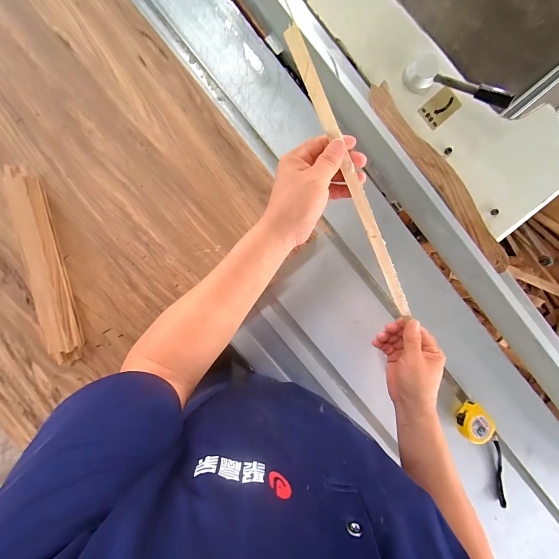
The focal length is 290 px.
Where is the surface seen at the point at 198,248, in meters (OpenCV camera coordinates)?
(-0.134, -0.052, 0.476)

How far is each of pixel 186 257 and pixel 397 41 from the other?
480 mm

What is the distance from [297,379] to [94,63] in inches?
24.75

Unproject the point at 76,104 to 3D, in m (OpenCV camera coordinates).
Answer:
(-0.327, -0.281, 0.461)

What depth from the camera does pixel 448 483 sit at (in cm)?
36.9

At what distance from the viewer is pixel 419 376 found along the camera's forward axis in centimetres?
38.9

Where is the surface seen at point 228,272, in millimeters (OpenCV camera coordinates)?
(-56, -8, 315)

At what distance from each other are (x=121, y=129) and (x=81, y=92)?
8.7 cm

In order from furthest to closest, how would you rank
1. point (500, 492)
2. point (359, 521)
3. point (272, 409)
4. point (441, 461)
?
point (500, 492)
point (441, 461)
point (272, 409)
point (359, 521)

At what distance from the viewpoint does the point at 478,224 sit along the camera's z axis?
459 millimetres

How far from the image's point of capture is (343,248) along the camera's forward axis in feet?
1.692

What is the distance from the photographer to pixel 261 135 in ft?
1.662

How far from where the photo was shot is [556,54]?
0.504 m

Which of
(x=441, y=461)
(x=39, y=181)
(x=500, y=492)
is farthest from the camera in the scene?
(x=500, y=492)

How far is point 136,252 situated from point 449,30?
2.186 feet

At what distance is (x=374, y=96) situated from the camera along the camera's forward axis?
0.448m

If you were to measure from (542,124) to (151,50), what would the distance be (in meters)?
0.633

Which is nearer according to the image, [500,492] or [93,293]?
[93,293]

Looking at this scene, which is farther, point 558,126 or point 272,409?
point 558,126

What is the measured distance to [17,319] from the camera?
0.478 m

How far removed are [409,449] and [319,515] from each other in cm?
25.3

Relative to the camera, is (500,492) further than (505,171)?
Yes

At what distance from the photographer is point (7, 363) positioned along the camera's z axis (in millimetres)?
488
